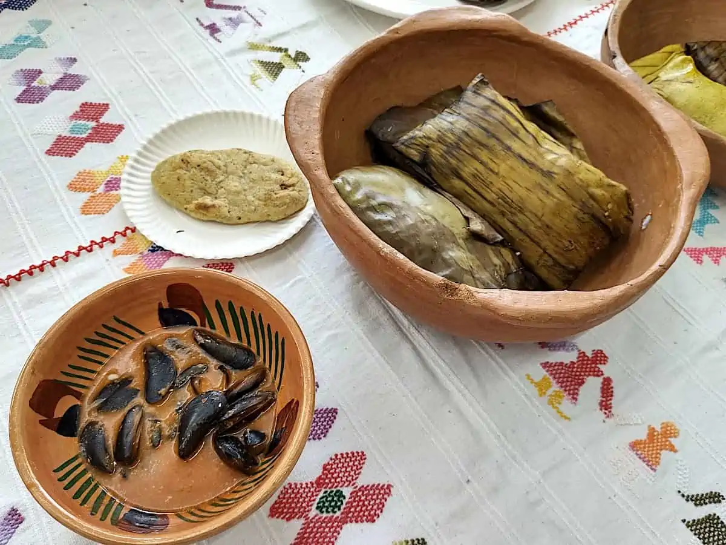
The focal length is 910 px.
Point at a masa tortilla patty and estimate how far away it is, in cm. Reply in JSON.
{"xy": [231, 186], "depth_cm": 74.7}
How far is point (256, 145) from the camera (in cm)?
79.4
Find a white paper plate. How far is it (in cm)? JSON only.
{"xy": [187, 226], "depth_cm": 73.8}
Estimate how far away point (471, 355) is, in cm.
69.5
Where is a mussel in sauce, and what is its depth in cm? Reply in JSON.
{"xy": [199, 421], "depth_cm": 60.5}
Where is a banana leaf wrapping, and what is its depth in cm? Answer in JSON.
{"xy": [519, 181], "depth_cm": 68.3}
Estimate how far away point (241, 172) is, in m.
0.760
